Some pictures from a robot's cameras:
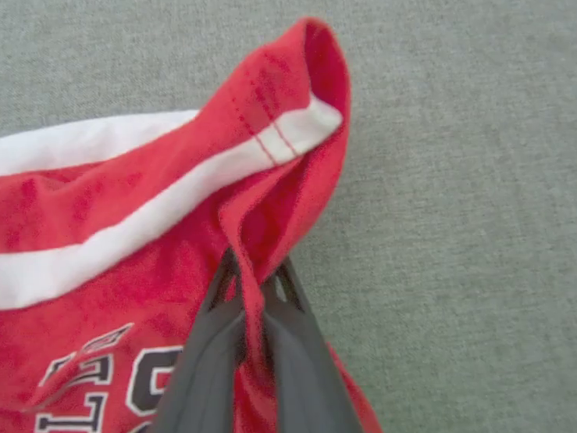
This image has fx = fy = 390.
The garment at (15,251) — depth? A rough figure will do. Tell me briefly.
The camera is 114 millimeters from the garment at (15,251).
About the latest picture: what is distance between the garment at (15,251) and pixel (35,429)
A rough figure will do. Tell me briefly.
About 54 millimeters apart.
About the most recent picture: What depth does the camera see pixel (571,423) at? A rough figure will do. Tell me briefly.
Approximately 110 millimeters.
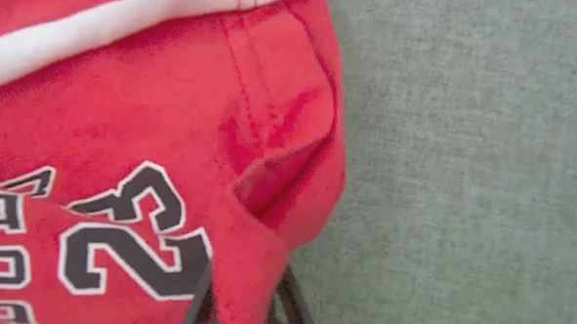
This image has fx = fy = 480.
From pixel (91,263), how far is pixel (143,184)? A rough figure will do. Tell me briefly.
Around 25 millimeters, point to point.
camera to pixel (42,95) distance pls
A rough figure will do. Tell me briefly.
Maybe 133 millimeters.
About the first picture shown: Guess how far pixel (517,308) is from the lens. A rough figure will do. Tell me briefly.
Depth: 121 millimeters.
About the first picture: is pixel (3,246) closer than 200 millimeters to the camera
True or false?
true
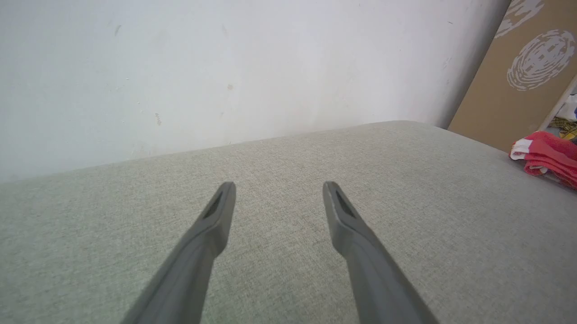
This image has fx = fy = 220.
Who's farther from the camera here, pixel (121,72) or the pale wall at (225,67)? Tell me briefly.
The more distant is the pale wall at (225,67).
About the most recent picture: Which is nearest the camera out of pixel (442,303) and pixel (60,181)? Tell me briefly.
Should be pixel (442,303).
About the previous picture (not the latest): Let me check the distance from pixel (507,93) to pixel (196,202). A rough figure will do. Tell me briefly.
Looks like 88 millimeters.
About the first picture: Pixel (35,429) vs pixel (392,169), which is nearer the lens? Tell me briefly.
Pixel (35,429), it seems.
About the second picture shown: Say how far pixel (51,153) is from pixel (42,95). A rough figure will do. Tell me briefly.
It comes to 18 millimeters.
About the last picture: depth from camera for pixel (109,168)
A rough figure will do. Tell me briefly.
221 millimeters or so.
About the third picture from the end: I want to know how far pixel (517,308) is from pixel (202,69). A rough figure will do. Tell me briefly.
Just about 139 millimeters.
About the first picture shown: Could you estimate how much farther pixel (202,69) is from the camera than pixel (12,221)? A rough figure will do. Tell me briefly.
Depth difference is 37 millimeters.
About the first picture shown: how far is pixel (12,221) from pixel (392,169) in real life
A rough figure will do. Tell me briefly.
127 millimeters
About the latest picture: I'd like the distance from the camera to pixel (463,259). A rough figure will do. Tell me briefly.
About 155 millimeters from the camera.
